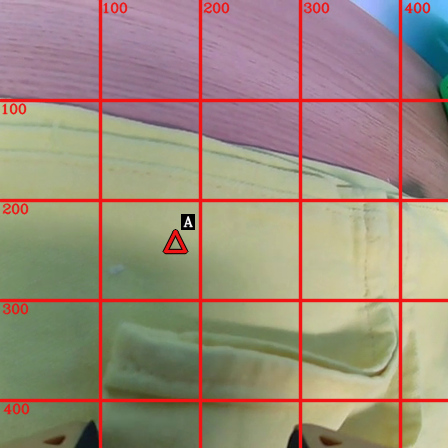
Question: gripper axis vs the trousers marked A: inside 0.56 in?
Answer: no

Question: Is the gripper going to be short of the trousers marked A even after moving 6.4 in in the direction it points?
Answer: no

